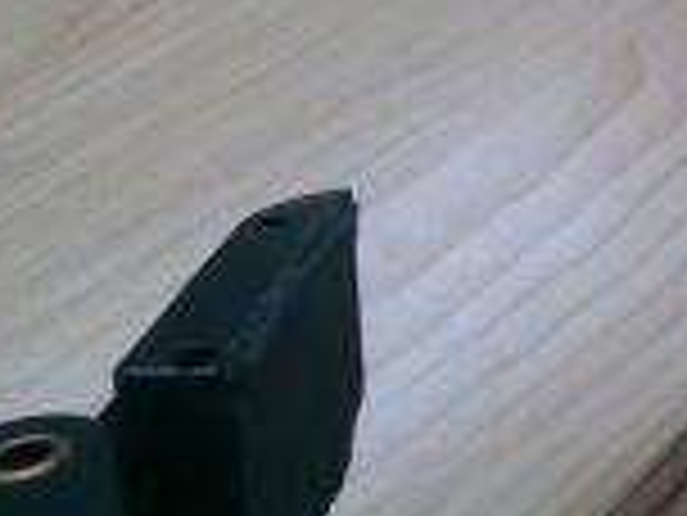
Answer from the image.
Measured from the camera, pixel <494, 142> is 22.9 cm away.
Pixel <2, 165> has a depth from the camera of 22.5 cm.
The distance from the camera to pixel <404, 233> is 21.5 cm.
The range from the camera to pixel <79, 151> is 22.7 cm.
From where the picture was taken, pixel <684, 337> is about 20.0 cm away.
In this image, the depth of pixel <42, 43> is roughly 24.4 cm.
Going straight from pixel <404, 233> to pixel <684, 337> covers 6.4 cm.
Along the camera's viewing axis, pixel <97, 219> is 21.7 cm out.
